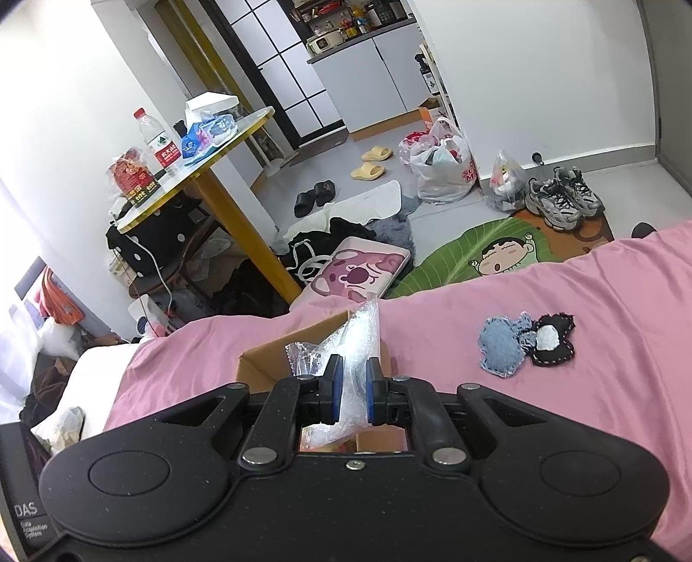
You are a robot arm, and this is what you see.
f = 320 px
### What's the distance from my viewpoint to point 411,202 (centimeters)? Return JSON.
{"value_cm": 139.7}

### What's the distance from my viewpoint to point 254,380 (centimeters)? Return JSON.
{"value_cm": 35.4}

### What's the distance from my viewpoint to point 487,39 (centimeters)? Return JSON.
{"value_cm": 79.3}

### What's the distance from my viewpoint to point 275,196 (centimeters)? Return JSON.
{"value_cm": 227.0}

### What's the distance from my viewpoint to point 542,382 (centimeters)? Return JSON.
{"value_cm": 26.3}

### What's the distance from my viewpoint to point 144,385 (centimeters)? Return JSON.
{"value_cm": 56.3}

